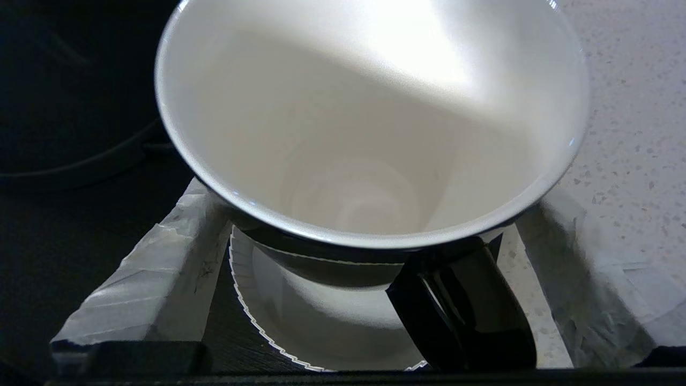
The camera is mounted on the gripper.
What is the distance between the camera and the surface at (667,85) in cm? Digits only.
20
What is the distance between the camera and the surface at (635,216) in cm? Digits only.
16
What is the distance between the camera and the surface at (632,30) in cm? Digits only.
22
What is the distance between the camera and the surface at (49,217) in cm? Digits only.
16
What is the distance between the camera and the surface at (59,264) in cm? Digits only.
15
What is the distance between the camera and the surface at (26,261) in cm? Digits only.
15
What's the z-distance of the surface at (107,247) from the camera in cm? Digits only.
15
